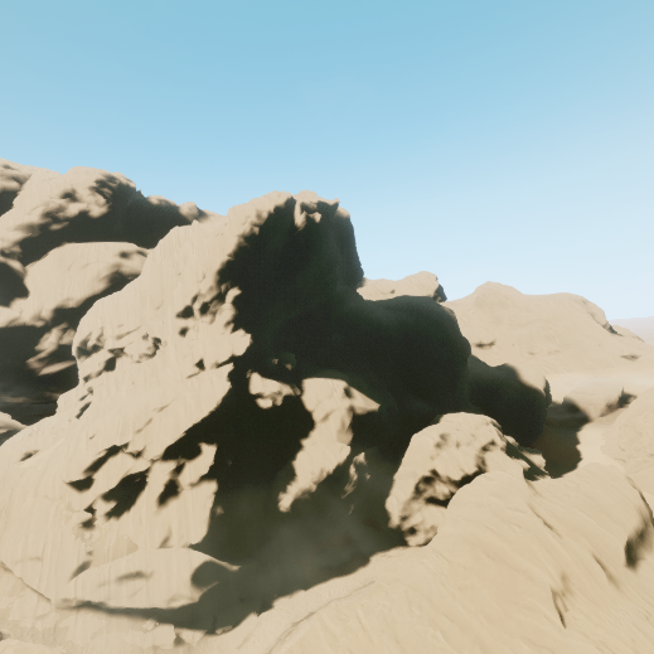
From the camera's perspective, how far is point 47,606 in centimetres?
3635

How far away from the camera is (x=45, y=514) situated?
134 ft

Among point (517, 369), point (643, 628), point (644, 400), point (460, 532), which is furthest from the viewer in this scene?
point (517, 369)

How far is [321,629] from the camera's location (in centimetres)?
2887

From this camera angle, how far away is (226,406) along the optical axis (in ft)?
141

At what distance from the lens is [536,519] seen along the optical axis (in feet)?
83.5

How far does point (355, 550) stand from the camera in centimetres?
4486

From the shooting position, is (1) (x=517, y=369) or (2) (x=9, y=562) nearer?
(2) (x=9, y=562)

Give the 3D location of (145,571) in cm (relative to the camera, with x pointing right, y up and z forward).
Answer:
(-1586, -2123, 3656)

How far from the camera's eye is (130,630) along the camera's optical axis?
114ft

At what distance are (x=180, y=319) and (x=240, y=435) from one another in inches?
715

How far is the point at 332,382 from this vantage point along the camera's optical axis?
50.0 metres

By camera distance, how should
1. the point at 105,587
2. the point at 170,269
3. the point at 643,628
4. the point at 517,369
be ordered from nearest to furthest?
the point at 643,628 → the point at 105,587 → the point at 170,269 → the point at 517,369

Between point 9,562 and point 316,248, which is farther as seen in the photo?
point 316,248

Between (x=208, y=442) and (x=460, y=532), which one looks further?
(x=208, y=442)

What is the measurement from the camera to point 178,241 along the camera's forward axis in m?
68.6

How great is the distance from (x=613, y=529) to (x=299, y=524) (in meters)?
27.6

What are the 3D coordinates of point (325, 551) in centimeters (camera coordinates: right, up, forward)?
(-15, -2400, 4501)

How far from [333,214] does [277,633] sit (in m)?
52.2

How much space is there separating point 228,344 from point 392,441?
24.3m

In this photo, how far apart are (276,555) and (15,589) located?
2326cm

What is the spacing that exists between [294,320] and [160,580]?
33.2m

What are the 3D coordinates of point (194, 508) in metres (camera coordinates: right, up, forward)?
(-12.51, -17.02, 39.19)
